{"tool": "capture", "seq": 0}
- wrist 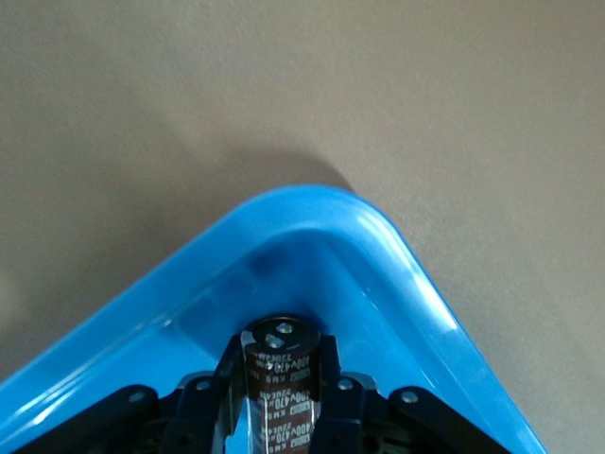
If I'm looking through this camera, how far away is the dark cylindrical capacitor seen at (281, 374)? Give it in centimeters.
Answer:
12.6
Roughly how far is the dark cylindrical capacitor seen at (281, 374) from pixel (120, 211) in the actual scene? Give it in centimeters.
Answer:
8.4
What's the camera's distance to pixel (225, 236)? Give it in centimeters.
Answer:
11.0
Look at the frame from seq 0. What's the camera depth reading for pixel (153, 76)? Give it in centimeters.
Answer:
12.4
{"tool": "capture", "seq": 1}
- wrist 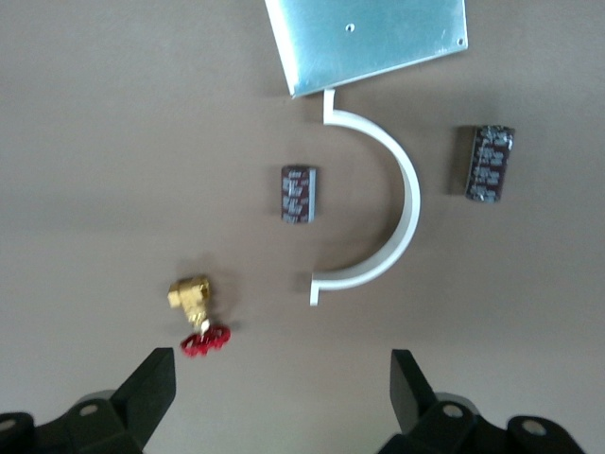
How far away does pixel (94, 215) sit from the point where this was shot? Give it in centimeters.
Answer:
34.7
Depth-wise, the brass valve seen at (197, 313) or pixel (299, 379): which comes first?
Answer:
brass valve seen at (197, 313)
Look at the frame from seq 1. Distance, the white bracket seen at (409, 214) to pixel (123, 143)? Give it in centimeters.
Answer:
26.1
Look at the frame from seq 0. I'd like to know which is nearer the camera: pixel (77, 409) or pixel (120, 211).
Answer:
pixel (120, 211)
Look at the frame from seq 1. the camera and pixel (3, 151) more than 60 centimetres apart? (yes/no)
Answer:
no
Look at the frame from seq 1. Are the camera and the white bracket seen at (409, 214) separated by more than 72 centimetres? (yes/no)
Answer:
no
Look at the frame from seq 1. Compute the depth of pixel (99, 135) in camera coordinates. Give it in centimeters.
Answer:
31.8
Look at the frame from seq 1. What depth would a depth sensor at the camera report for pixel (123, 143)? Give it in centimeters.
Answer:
32.0
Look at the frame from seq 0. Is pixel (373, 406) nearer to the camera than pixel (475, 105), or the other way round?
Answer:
pixel (373, 406)
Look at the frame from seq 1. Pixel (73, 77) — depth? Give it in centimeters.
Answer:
29.9
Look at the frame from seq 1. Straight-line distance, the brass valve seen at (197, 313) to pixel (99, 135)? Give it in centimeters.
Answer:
18.7
